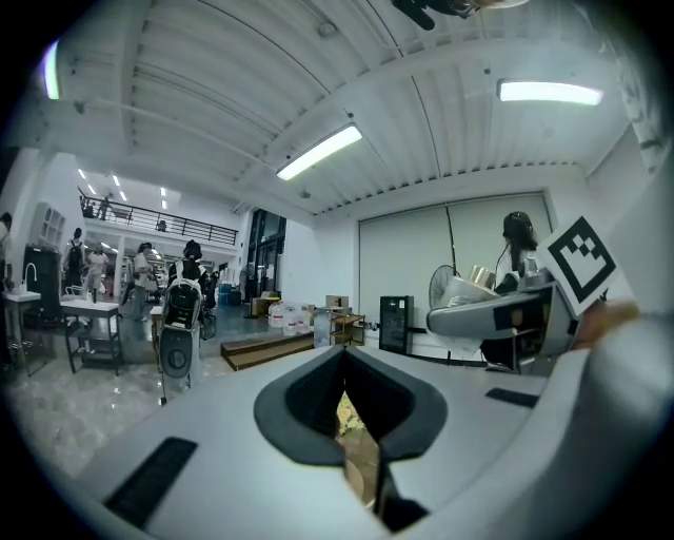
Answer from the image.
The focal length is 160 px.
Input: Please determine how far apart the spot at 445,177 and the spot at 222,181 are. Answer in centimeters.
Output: Around 364 cm
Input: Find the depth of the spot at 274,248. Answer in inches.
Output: Around 197 in
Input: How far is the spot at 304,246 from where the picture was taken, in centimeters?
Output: Around 400 cm
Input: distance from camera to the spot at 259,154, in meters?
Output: Around 1.75 m
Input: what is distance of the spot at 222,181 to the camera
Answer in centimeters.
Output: Around 206 cm
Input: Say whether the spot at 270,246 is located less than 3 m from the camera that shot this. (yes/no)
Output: No
